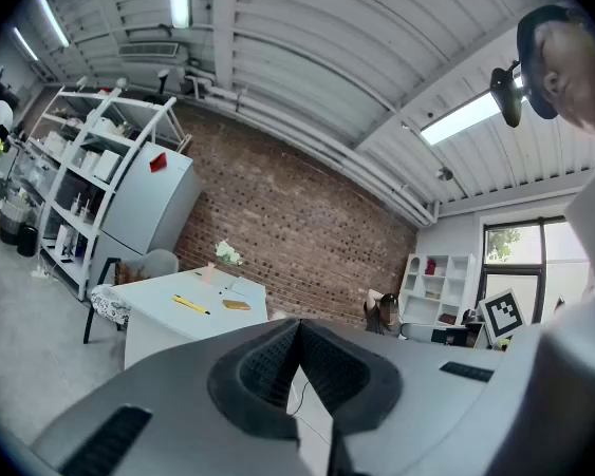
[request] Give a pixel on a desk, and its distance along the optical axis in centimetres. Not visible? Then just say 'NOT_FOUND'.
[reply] (185, 296), 63cm
